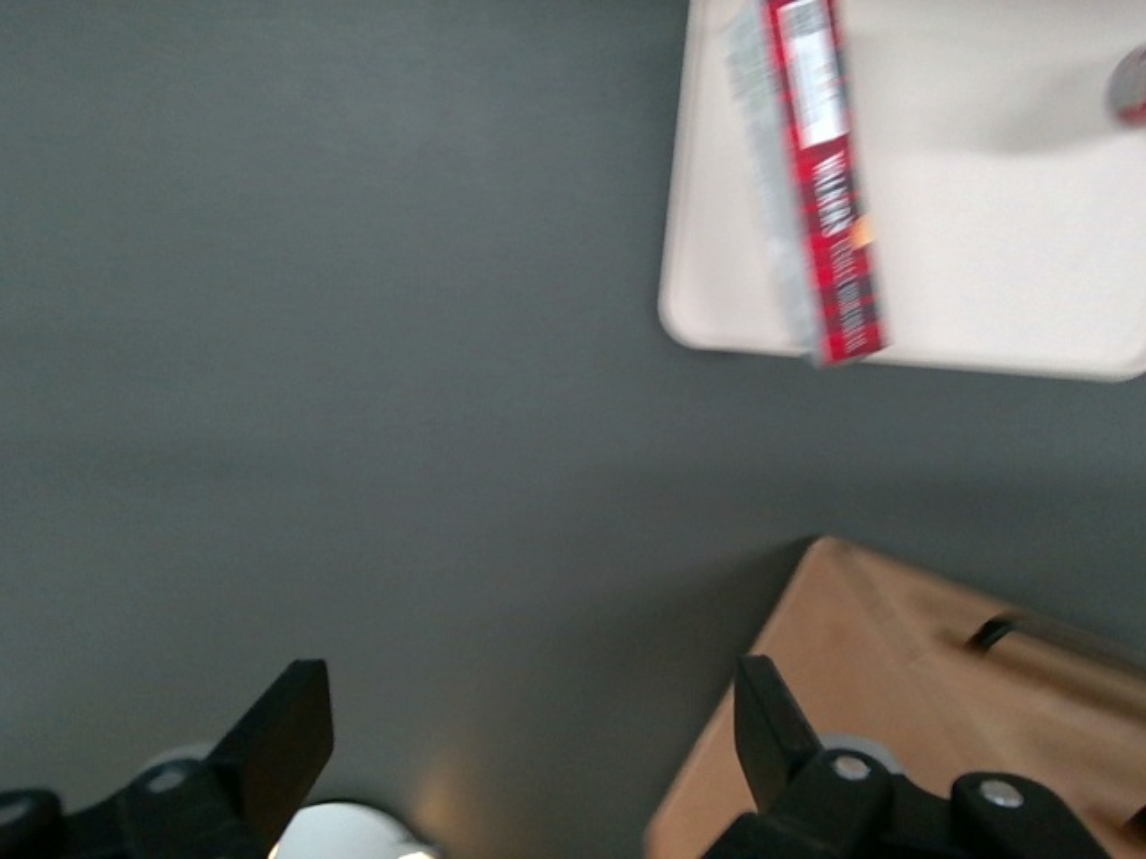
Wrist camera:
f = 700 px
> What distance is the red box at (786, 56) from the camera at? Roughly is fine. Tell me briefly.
The red box at (786, 56) sits about 37 centimeters away.
